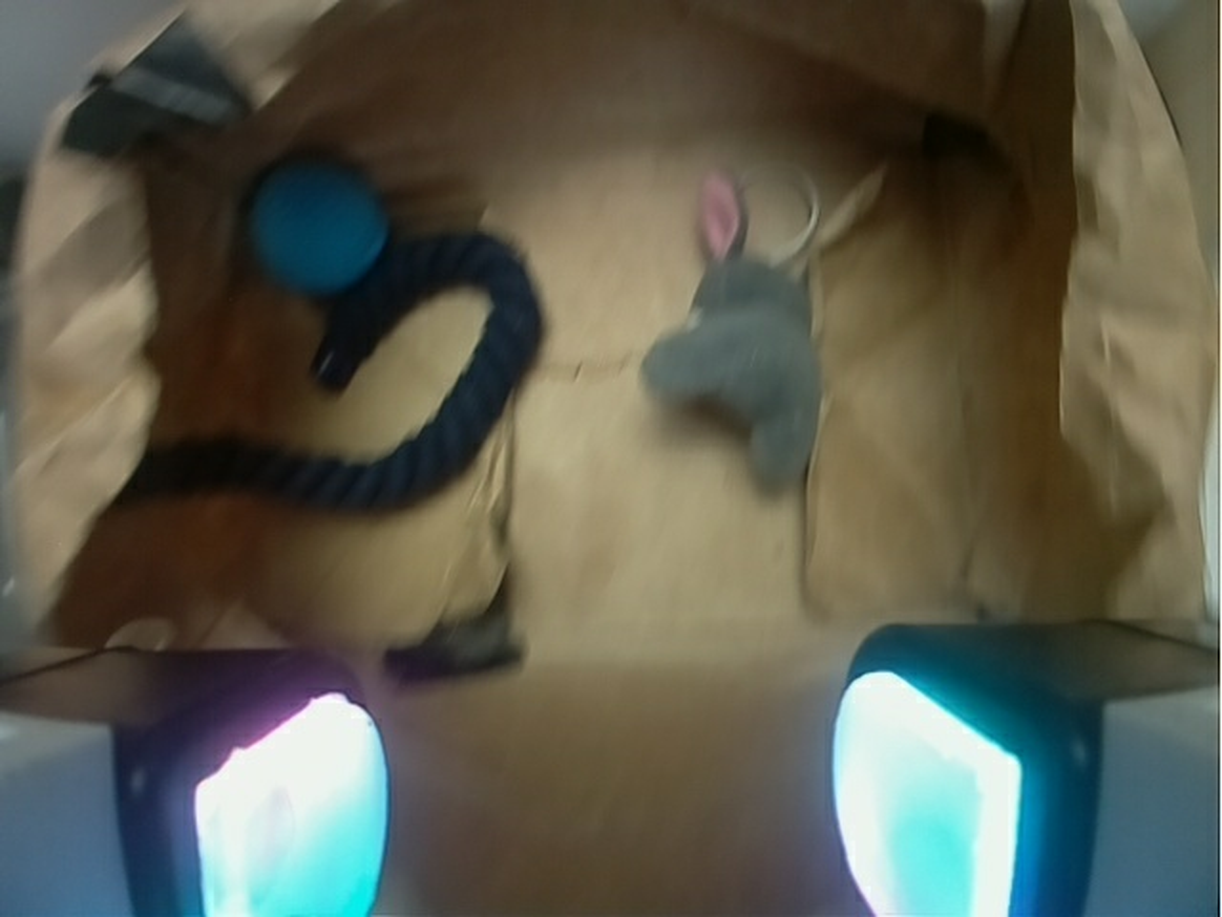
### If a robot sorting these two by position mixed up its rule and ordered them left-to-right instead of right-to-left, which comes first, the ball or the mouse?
the ball

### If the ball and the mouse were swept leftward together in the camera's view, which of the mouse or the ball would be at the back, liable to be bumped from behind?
the mouse

